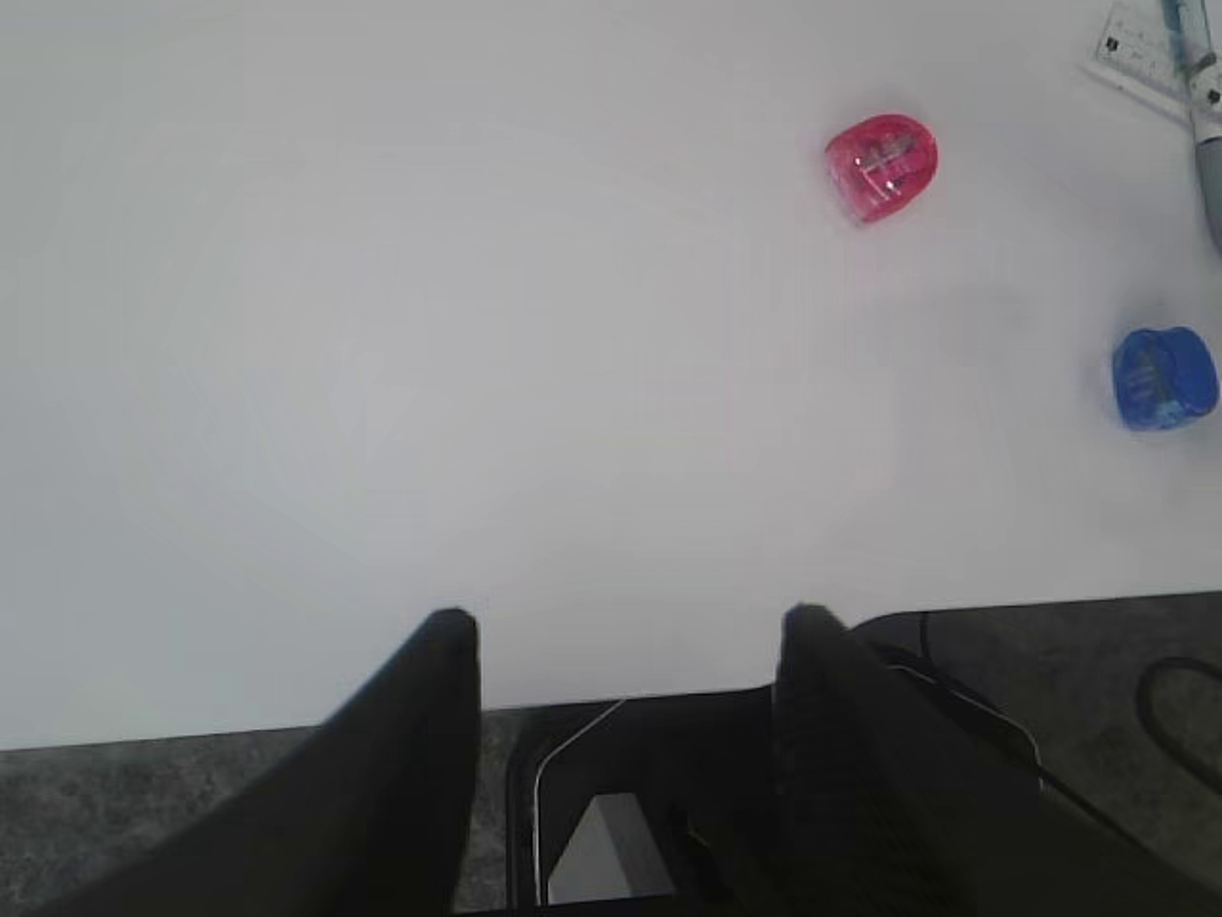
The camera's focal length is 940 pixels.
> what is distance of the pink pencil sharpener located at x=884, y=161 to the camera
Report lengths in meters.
0.369 m, roughly.
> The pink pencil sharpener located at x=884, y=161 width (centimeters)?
I'd estimate 4.2 cm.
